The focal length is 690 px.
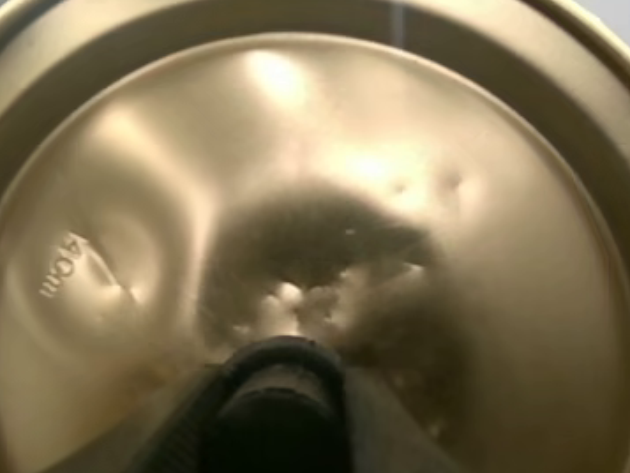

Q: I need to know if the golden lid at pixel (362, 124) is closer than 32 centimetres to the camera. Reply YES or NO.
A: YES
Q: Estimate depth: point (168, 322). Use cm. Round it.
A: Somewhere near 14 centimetres.
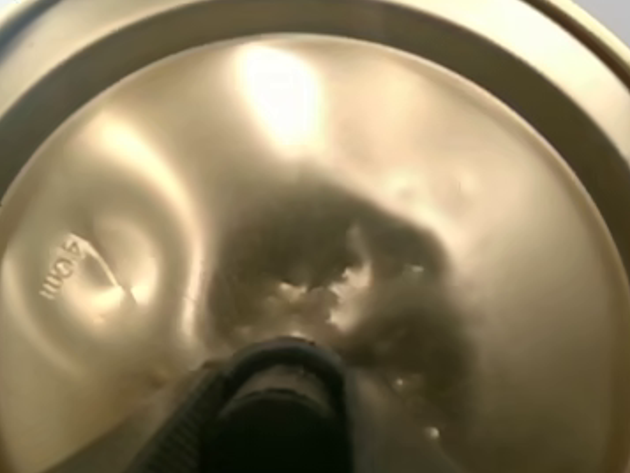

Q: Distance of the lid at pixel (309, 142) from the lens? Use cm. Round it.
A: Close to 13 centimetres.
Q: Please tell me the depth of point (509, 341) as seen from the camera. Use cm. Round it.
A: It's 13 centimetres away.
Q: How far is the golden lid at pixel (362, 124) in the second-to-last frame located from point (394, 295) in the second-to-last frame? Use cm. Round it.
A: Roughly 3 centimetres.
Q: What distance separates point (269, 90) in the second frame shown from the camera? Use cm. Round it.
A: I'd say 13 centimetres.
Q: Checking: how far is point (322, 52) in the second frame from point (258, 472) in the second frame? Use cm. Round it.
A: Roughly 8 centimetres.
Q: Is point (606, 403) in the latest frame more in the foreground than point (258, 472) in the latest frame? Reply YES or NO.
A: NO
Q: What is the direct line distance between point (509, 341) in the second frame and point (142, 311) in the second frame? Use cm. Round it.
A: They're about 7 centimetres apart.
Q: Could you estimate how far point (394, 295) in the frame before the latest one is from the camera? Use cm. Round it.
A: 13 centimetres, roughly.
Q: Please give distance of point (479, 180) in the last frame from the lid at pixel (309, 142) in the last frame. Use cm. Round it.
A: Estimated: 3 centimetres.
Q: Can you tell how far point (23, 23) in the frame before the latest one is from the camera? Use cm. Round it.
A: Close to 13 centimetres.
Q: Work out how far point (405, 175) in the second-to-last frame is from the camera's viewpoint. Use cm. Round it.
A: The camera is 13 centimetres from point (405, 175) in the second-to-last frame.
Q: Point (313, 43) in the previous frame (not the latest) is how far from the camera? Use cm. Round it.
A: Maybe 13 centimetres.
